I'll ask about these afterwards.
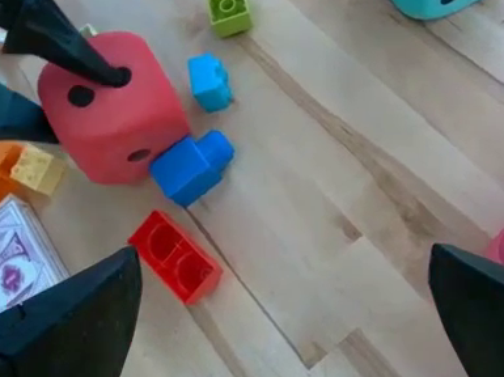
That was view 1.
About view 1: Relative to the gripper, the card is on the left.
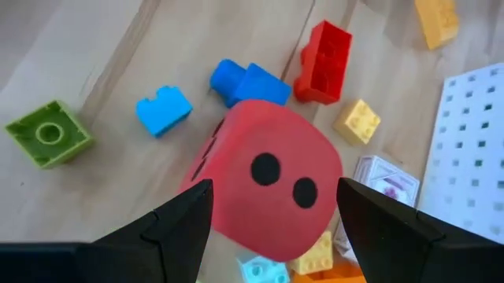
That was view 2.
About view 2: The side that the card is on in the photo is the right.
